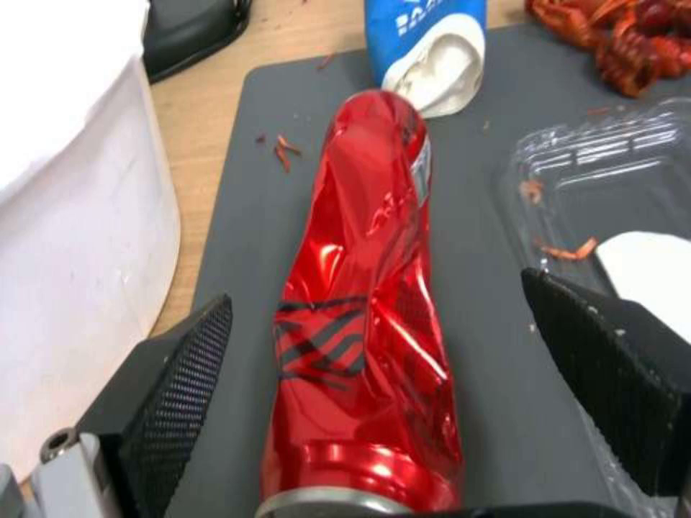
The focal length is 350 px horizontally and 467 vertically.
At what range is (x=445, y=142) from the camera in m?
0.244

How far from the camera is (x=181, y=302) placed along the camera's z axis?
0.654 feet

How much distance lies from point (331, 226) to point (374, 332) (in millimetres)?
51

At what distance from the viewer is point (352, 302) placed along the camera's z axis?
0.125 m

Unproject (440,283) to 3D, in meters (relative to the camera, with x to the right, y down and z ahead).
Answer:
(0.050, 0.008, 0.182)

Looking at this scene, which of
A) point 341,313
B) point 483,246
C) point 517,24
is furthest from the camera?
point 517,24

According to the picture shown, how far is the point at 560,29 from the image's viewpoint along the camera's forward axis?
11.40 inches

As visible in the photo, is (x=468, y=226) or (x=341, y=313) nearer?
(x=341, y=313)

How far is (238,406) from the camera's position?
0.160 m

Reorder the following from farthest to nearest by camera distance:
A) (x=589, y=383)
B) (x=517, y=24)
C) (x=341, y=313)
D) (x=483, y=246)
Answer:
1. (x=517, y=24)
2. (x=483, y=246)
3. (x=341, y=313)
4. (x=589, y=383)

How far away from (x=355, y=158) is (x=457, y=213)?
0.244 ft

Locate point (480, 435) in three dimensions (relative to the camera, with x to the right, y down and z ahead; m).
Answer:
(0.055, 0.052, 0.142)

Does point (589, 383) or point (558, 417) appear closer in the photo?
point (589, 383)

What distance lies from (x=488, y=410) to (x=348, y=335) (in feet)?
0.236

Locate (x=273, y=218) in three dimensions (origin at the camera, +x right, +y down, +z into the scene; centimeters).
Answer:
(-4.4, -2.1, 22.5)

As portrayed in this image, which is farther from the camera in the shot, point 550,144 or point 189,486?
point 550,144

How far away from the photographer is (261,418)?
0.156m

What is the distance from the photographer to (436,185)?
0.728 feet

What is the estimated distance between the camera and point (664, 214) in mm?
175

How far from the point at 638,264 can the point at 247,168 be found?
0.772 ft

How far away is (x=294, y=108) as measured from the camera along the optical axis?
29.3 cm

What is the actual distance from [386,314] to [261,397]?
2.98 inches

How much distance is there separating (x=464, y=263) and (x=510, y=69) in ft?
0.551
